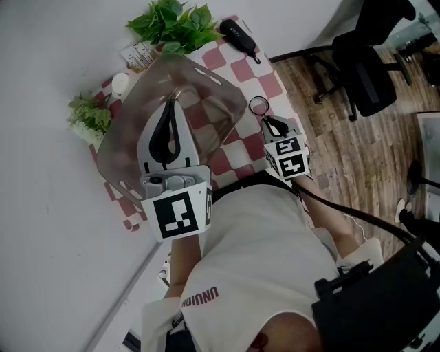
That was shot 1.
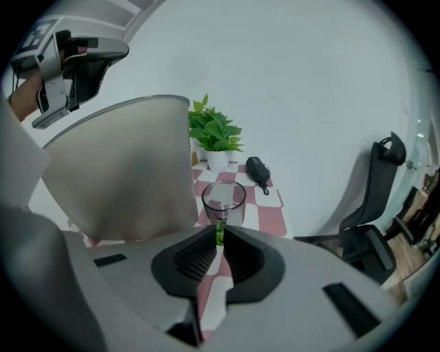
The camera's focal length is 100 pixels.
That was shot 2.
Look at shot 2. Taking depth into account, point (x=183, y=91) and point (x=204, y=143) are 31 centimetres apart.
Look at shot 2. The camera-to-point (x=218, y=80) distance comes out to 36 centimetres.
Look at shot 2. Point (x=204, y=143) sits 37 centimetres from the camera.
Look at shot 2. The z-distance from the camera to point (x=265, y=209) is 26 centimetres.
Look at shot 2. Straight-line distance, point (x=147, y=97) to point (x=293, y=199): 73 centimetres.
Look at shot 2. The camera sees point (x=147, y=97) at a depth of 7 centimetres.
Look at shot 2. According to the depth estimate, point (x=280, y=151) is 45 centimetres from the camera.
